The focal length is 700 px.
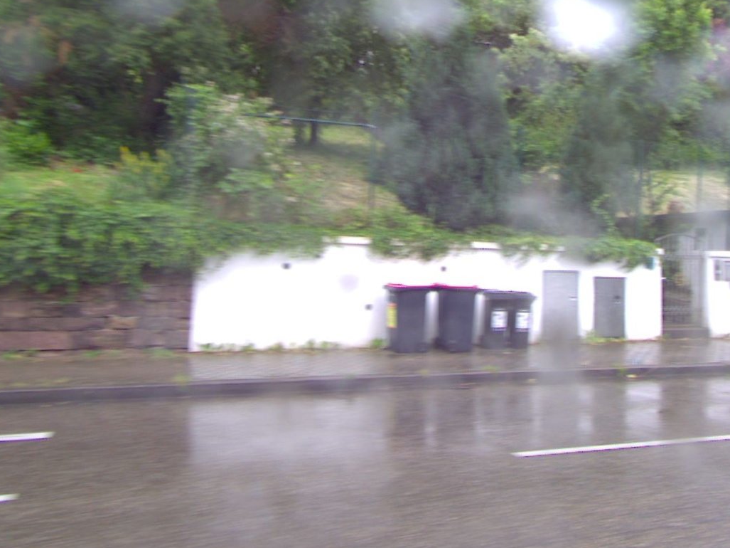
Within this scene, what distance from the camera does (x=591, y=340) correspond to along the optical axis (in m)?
12.4

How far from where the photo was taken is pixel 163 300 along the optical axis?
10220 millimetres

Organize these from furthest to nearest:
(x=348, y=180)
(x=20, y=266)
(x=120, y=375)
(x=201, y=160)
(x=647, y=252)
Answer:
(x=348, y=180) > (x=647, y=252) > (x=201, y=160) > (x=120, y=375) > (x=20, y=266)

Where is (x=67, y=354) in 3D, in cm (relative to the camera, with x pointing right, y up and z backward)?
(-398, -103, -964)

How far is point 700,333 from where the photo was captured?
1360cm

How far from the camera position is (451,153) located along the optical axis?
11.9 m

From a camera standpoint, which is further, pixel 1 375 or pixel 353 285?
pixel 353 285

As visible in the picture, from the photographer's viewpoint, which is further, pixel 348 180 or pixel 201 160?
pixel 348 180

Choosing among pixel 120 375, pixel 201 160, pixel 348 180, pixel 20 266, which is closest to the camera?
pixel 20 266

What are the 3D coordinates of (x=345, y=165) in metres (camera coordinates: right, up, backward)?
(-0.54, 3.03, -20.22)

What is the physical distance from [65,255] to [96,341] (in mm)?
1227

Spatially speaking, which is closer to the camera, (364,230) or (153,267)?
(153,267)

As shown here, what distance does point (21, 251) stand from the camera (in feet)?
30.5

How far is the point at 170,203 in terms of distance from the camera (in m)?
10.7

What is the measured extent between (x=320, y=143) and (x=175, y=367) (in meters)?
16.5

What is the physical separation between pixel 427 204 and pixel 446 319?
203 cm

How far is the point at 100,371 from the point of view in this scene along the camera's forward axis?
976cm

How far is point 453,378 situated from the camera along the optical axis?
920 centimetres

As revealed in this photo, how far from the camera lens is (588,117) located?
13.1 m

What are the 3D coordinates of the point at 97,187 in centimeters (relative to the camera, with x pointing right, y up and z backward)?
(-431, 135, -1150)

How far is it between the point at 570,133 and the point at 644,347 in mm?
4143

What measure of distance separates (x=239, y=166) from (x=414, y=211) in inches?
119

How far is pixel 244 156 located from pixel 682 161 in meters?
23.5
